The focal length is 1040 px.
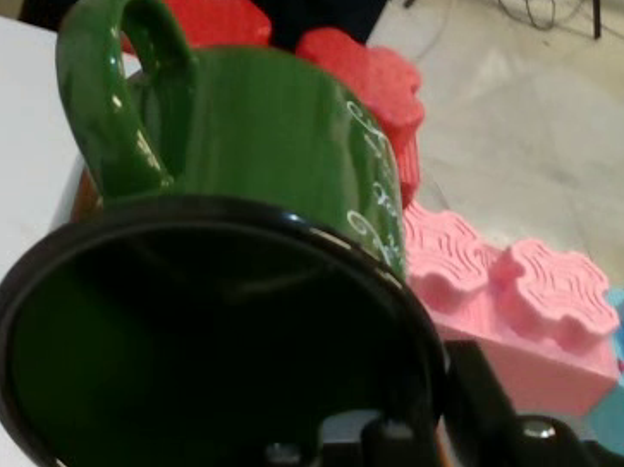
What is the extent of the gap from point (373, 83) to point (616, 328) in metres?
0.410

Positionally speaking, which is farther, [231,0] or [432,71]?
[432,71]

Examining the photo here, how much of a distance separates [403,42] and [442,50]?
0.316 ft

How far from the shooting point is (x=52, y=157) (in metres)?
0.635

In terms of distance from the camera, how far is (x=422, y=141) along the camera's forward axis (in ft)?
6.375

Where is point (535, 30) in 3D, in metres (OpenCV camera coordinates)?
(0.514, -0.472, 2.448)

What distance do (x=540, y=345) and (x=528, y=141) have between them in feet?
3.384

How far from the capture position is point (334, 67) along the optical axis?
91.2 cm

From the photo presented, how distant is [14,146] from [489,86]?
1.667 metres

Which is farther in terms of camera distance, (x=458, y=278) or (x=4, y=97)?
(x=458, y=278)

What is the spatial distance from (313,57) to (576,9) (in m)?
1.849

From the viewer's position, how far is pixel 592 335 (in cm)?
110.9

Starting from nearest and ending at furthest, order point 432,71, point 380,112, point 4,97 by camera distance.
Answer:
point 4,97 → point 380,112 → point 432,71

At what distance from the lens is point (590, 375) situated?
113.2cm

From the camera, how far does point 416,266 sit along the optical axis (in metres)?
1.038

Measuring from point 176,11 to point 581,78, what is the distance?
1.642 m

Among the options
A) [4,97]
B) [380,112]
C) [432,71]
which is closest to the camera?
[4,97]

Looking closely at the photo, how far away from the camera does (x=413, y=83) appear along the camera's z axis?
94.4cm

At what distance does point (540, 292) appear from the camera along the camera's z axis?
1.104 meters

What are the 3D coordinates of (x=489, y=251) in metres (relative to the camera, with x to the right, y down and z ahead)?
(0.190, 0.019, 1.136)

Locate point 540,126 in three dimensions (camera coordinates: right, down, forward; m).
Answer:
(0.461, -0.218, 2.147)

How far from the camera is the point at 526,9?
2.497 m
